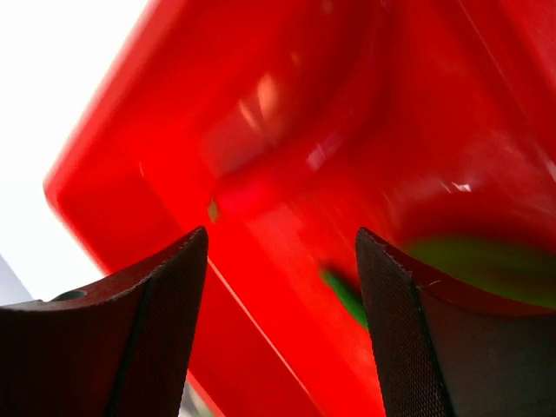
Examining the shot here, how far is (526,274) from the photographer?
176 mm

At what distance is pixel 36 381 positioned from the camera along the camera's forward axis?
0.168ft

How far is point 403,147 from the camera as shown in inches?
7.81

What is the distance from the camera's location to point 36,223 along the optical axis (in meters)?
0.445

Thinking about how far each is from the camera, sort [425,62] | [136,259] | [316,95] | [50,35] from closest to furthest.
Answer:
1. [425,62]
2. [316,95]
3. [136,259]
4. [50,35]

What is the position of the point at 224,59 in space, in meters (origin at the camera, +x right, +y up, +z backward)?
(-0.031, 0.081, -0.194)

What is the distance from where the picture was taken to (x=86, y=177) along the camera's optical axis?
244 millimetres

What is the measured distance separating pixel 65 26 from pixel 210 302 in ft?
0.898

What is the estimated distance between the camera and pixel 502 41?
147 millimetres

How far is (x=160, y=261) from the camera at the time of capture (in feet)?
0.359

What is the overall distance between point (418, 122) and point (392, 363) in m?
0.138

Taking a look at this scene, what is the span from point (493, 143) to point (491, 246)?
0.059 metres

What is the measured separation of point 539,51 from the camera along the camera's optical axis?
0.138 m

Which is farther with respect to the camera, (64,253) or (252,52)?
(64,253)

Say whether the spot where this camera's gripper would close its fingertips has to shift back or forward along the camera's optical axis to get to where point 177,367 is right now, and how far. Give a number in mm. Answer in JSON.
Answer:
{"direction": "back", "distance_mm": 43}

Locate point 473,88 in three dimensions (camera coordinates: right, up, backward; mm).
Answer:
(101, 57, -172)

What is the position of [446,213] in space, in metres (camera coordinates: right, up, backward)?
(0.102, -0.009, -0.200)

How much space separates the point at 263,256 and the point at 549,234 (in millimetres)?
189

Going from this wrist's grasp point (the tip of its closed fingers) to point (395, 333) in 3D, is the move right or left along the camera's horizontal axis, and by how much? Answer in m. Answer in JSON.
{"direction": "right", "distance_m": 0.036}

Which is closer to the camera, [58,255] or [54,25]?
[54,25]

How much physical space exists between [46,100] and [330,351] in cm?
37.1

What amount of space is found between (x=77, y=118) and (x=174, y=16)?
0.243m

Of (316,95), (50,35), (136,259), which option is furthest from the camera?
(50,35)

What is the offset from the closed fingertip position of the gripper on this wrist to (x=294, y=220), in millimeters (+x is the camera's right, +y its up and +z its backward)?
(13, 1, -100)

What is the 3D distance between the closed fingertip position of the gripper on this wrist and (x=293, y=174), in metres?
0.089

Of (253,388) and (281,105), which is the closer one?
(281,105)

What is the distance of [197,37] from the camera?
166 mm
